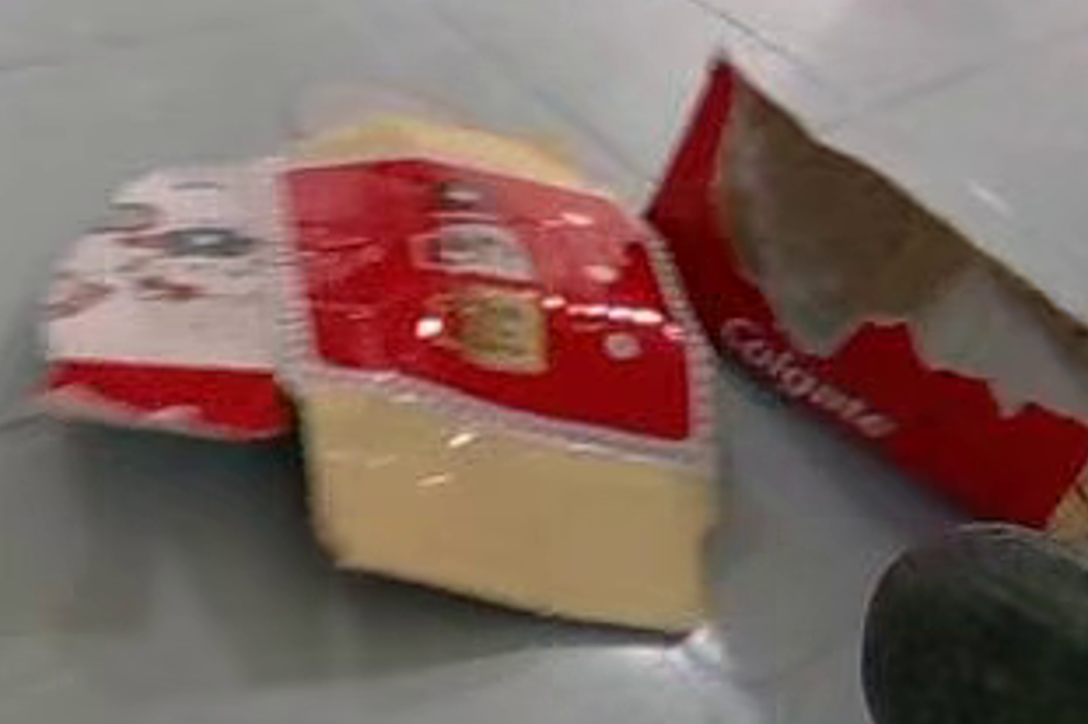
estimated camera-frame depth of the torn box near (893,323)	25 centimeters
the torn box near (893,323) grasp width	4 centimeters
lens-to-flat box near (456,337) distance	24 centimeters
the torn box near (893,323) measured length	10 centimeters
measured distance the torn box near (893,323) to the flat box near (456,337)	8 centimeters
